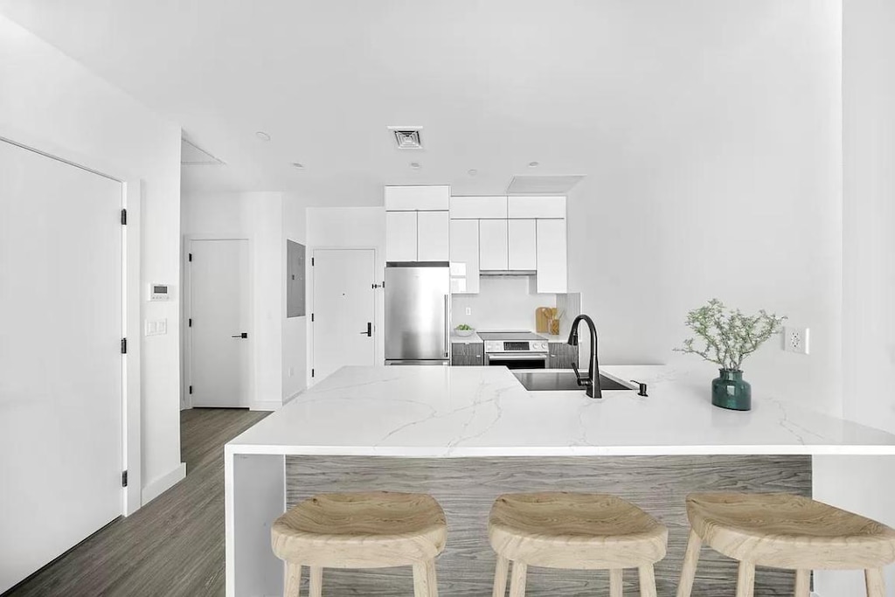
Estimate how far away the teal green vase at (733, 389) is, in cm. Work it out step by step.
Edge pixels: (731, 369), (731, 410)
Physical size ≈ 14.4 cm
Size in pixels = 410 − 369 = 41 px
Focal length ≈ 450 px
Depth = focal length × physical size ÷ size in pixels = 450 × 14.4 ÷ 41 = 158.0 cm
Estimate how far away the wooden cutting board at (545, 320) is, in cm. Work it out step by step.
Edge pixels: (546, 306), (546, 334)
Physical size ≈ 31.0 cm
Size in pixels = 334 − 306 = 28 px
Depth = focal length × physical size ÷ size in pixels = 450 × 31.0 ÷ 28 = 498.2 cm
